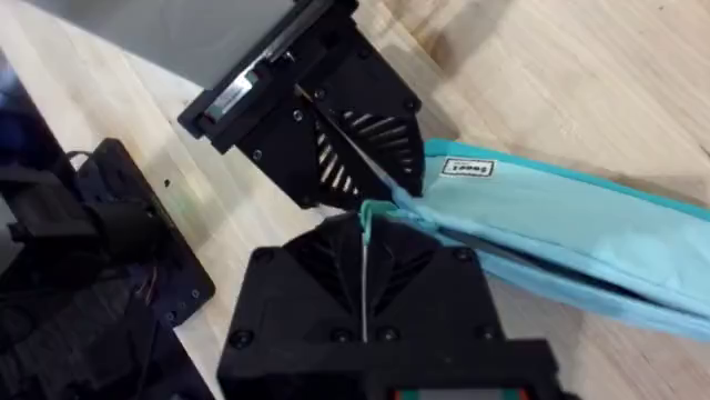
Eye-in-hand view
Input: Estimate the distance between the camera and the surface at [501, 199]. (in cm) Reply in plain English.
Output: The depth of the surface at [501, 199] is 23.7 centimeters.
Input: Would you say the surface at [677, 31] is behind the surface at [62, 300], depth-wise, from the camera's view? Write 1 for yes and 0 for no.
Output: 0
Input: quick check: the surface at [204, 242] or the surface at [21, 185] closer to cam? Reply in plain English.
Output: Measured from the camera, the closer of the surface at [204, 242] and the surface at [21, 185] is the surface at [21, 185].
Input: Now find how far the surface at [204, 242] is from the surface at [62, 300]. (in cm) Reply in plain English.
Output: The vector from the surface at [62, 300] to the surface at [204, 242] has a length of 171.4 centimeters.
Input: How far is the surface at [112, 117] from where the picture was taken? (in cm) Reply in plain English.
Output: Measured from the camera, the surface at [112, 117] is 43.1 centimeters away.
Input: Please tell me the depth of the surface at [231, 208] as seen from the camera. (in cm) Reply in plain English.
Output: The depth of the surface at [231, 208] is 38.6 centimeters.
